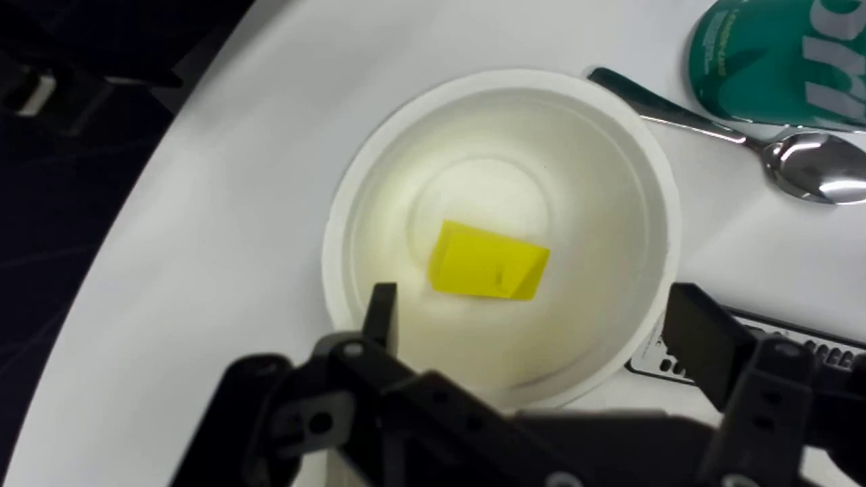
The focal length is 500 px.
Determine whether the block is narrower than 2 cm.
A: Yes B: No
B

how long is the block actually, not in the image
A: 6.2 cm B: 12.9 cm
A

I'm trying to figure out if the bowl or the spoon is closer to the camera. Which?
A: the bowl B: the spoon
A

